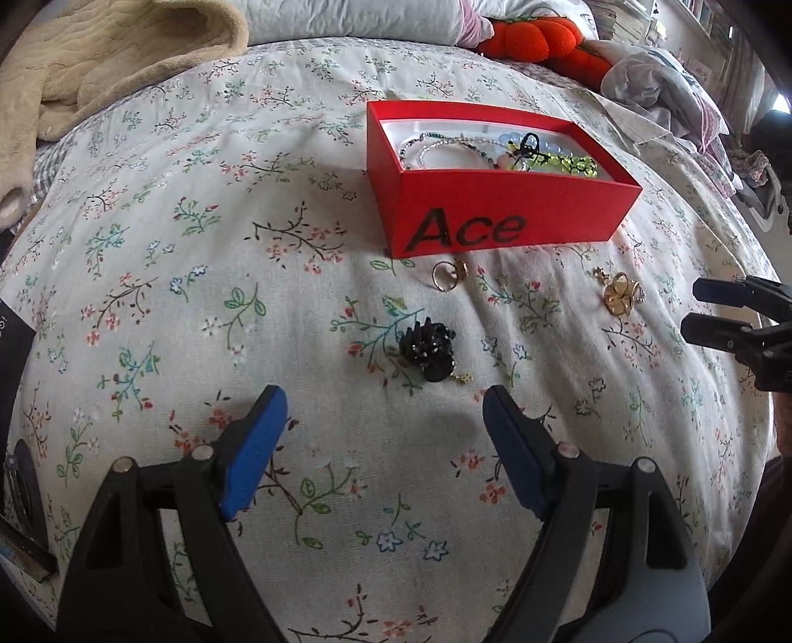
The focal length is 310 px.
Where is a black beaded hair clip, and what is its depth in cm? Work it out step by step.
Position in the image: (428, 354)
Opposite edges: (409, 327), (453, 368)
Size in pixels = √((453 - 409)² + (368 - 327)²) = 60 px
Actual size ≈ 2.6 cm
Depth = focal length × actual size / size in pixels = 310 × 2.6 / 60 = 13.4 cm
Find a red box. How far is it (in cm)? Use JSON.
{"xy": [495, 218], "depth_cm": 15.0}
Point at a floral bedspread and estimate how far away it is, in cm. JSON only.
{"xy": [208, 277], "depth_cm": 14.0}
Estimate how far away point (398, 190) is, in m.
0.126
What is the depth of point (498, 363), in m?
0.137
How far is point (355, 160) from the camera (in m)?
0.210
